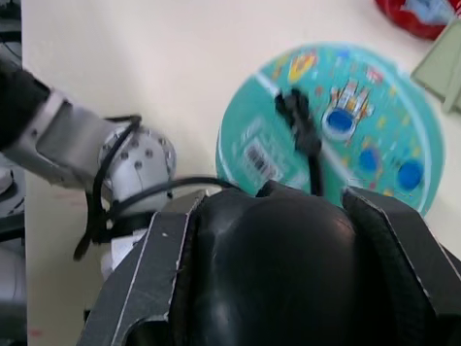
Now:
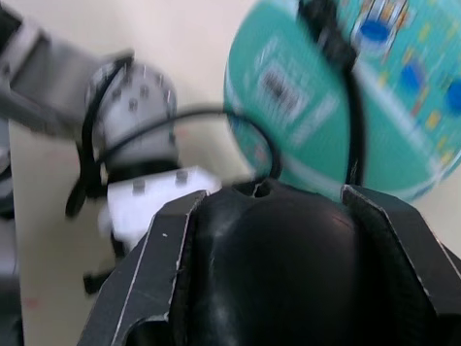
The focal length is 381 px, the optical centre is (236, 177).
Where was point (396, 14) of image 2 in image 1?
[358, 107]
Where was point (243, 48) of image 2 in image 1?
[233, 122]
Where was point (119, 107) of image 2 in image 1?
[127, 165]
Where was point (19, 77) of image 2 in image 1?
[44, 139]
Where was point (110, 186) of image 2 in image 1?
[113, 236]
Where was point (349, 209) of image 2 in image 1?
on the gripper
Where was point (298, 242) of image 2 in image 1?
on the gripper
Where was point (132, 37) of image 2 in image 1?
[139, 90]
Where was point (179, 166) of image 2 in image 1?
hidden
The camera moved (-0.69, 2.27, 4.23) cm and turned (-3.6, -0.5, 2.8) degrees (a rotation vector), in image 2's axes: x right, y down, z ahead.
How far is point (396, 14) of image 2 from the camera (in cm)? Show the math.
Same point in image 1: (358, 107)
Lens distortion: small
Without the rotation = (358, 107) rotated by (3.6, 0.5, -2.8) degrees = (359, 76)
Parallax in y = 76 - 14 = 62 px
Pixels from centre = 76 - 177 = -101 px
Depth = (focal length * move down - pixels from centre * move ahead) / parallax = (381 * 2.27 - (-101) * 4.23) / 62 = (864.87 - (-427.23)) / 62 = 1292.1 / 62 = 20.8 cm
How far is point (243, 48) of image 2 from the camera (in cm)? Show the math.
Same point in image 1: (233, 122)
Lens distortion: small
Without the rotation = (233, 122) rotated by (3.6, 0.5, -2.8) degrees = (233, 97)
Parallax in y = 97 - 48 = 49 px
Pixels from centre = 97 - 177 = -80 px
Depth = (focal length * move down - pixels from centre * move ahead) / parallax = (381 * 2.27 - (-80) * 4.23) / 49 = (864.87 - (-338.4)) / 49 = 1203.27 / 49 = 24.6 cm
